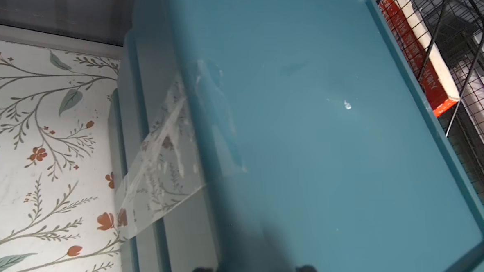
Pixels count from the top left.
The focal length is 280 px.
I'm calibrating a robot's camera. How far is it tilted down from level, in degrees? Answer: Roughly 53 deg.
